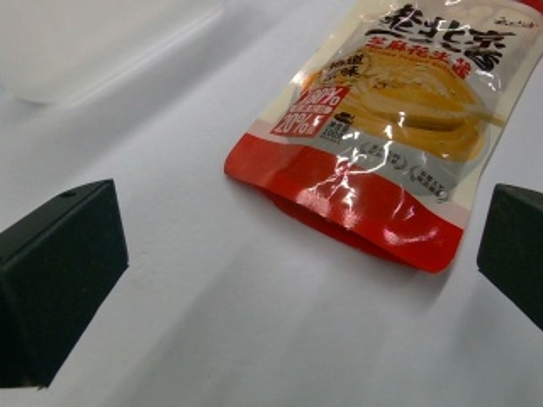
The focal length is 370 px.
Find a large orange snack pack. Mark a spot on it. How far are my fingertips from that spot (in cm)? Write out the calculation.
Where the fingertips would meet: pixel (309, 210), depth ≈ 11.2 cm
Large orange snack pack: pixel (365, 148), depth ≈ 13.0 cm
Forward = object depth − fingertip depth = 13.0 − 11.2 = 1.8 cm
Right of the fingertips ≈ 2.1 cm
Down from the fingertips ≈ -2.1 cm
Straight-line distance = √(forward² + right² + down²) = √(1.8² + 2.1² + (-2.1)²) = 3.5 cm
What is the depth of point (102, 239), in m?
0.080
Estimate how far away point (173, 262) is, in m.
0.133
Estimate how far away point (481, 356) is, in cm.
11.2
